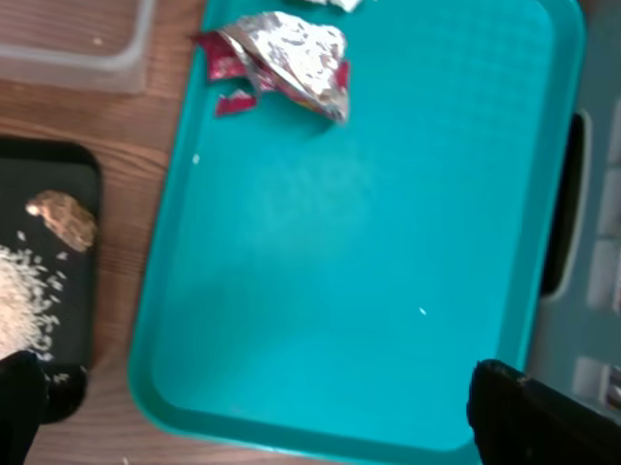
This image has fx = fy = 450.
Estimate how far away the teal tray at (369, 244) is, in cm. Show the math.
Real size ≈ 30.3 cm
Opposite edges: (170, 165), (546, 236)
Apparent size = √((546 − 170)² + (236 − 165)²) = 383 px
Depth = focal length × real size / apparent size = 450 × 30.3 / 383 = 35.6 cm
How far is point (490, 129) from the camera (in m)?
0.367
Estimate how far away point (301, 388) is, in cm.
34.7
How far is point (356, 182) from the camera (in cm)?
35.4
